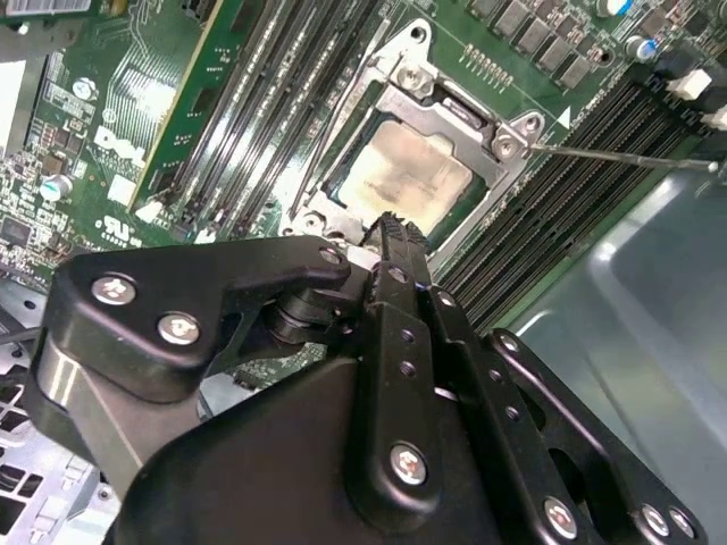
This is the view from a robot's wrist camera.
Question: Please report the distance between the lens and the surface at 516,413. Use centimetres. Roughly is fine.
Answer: 8 centimetres

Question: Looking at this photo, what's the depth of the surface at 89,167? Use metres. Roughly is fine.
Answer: 0.18 metres

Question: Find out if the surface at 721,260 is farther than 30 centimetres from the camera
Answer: no

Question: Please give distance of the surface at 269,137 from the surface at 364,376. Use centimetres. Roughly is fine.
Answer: 12 centimetres

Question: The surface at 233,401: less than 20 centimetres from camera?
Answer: no

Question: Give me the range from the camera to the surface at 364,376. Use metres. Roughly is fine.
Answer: 0.08 metres

